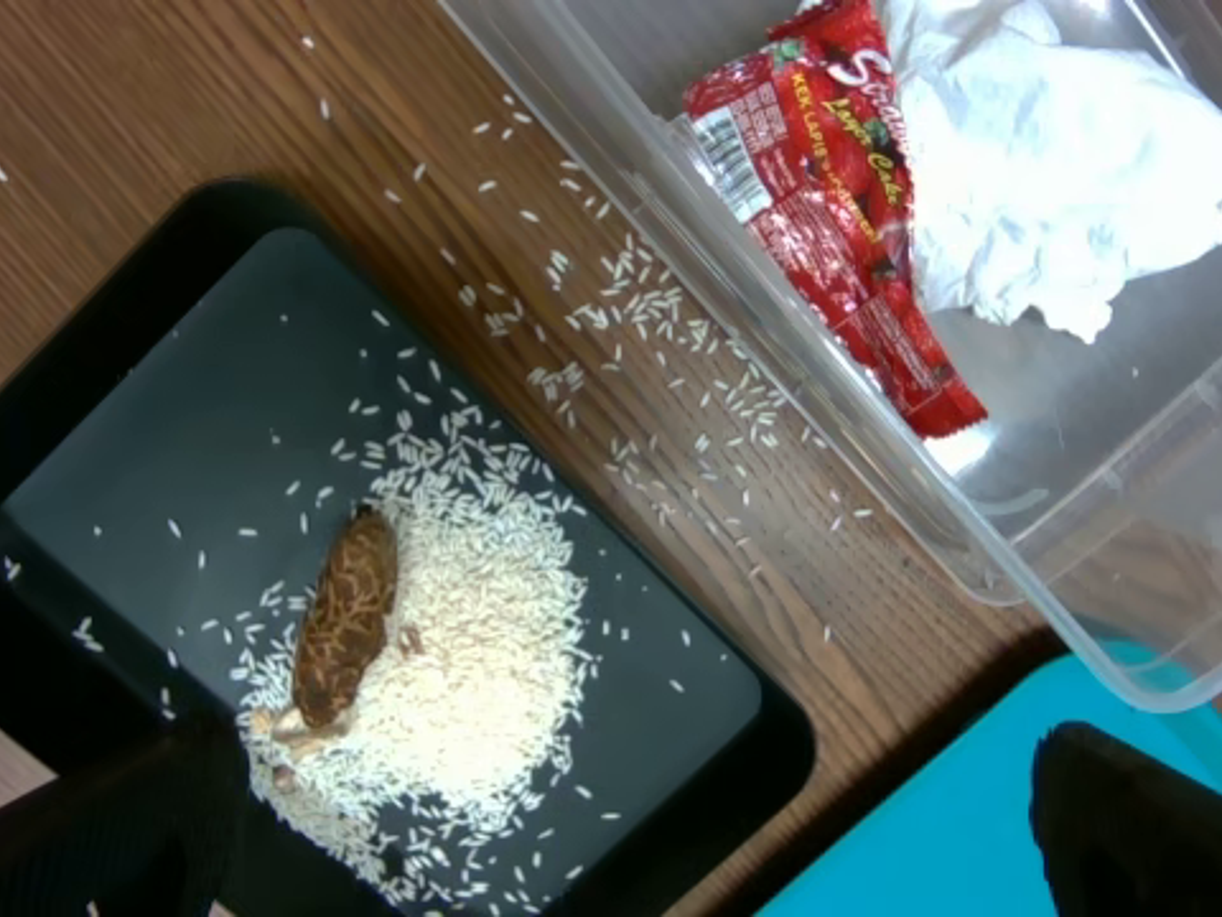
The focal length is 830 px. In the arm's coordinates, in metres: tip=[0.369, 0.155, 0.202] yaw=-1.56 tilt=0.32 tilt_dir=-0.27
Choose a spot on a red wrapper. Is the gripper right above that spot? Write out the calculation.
Red wrapper: at (798, 115)
Spot straight below the gripper: (590, 470)
Error right in the picture ≈ 0.060 m
Error up in the picture ≈ 0.113 m
Picture right, in the arm's axes = (cos(yaw), sin(yaw)) = (cos(-1.56), sin(-1.56)) = (0.011, -1.000)
Picture up, in the arm's axes = (-sin(yaw), cos(yaw)) = (1.000, 0.011)
Move = error right × picture right + error up × picture up = 0.060 × (0.011, -1.000) + 0.113 × (1.000, 0.011) = (0.114, -0.059) m
Target = tip + move = (0.369, 0.155) + (0.114, -0.059) = (0.483, 0.096) m
Length of the move = √(0.114² + (-0.059)²) = 0.128 m
Lined up (within 0.02 m)? 0.128 ≥ 0.02, so no
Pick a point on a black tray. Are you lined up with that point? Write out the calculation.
Black tray: at (260, 334)
Spot straight below the gripper: (590, 470)
Error right in the picture ≈ -0.112 m
Error up in the picture ≈ 0.047 m
Picture right, in the arm's axes = (cos(yaw), sin(yaw)) = (cos(-1.56), sin(-1.56)) = (0.011, -1.000)
Picture up, in the arm's axes = (-sin(yaw), cos(yaw)) = (1.000, 0.011)
Move = error right × picture right + error up × picture up = -0.112 × (0.011, -1.000) + 0.047 × (1.000, 0.011) = (0.046, 0.113) m
Target = tip + move = (0.369, 0.155) + (0.046, 0.113) = (0.415, 0.268) m
Length of the move = √(0.046² + 0.113²) = 0.122 m
Lined up (within 0.02 m)? 0.122 ≥ 0.02, so no
